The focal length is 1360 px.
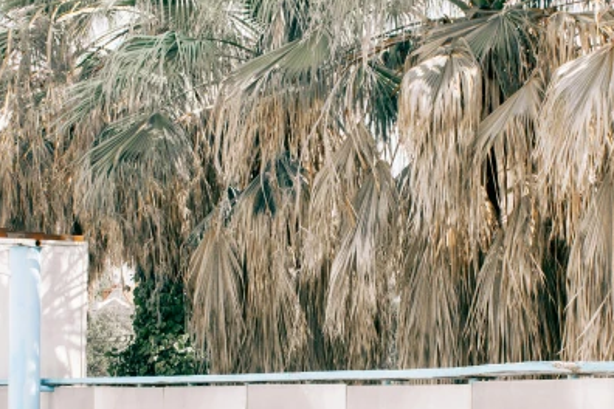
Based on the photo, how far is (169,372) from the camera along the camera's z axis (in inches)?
827

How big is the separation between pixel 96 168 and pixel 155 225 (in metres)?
2.39

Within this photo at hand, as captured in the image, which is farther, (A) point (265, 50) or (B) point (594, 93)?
(A) point (265, 50)

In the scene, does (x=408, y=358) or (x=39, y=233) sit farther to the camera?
(x=39, y=233)

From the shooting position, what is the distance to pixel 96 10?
19634 millimetres

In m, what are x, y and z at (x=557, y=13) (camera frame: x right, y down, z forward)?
(2.45, -1.87, 13.22)

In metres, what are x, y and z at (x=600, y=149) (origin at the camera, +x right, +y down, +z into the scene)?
(2.48, -0.46, 11.38)

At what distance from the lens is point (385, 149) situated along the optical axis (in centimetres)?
1522

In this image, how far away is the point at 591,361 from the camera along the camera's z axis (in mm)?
11287

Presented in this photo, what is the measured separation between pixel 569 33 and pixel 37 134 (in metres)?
10.8

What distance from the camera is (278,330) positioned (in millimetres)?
16644

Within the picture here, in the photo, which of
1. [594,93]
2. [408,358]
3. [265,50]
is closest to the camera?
[594,93]

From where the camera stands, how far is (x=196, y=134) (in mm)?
18427

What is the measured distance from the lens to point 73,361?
2161 centimetres

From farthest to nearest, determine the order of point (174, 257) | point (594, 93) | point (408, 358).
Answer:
point (174, 257)
point (408, 358)
point (594, 93)

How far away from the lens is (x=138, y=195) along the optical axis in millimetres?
18538

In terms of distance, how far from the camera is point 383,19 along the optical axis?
544 inches

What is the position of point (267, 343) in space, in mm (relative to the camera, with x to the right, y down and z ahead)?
(-486, 1711, 16756)

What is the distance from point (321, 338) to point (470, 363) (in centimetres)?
340

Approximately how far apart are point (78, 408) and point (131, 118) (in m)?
3.82

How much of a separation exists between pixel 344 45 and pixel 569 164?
164 inches

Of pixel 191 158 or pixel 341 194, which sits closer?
pixel 341 194

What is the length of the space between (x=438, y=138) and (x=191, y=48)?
4.86 m
